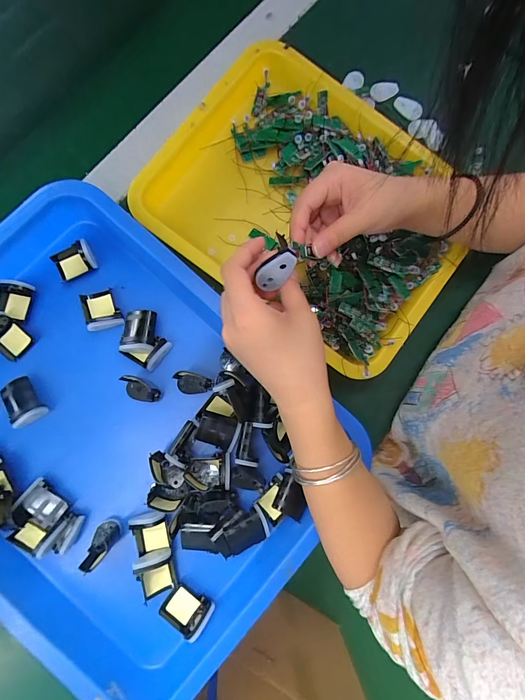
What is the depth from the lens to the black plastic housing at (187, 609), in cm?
33.1
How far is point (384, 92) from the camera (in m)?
0.419
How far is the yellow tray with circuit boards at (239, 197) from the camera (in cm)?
37.2
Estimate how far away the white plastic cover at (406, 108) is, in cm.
42.4
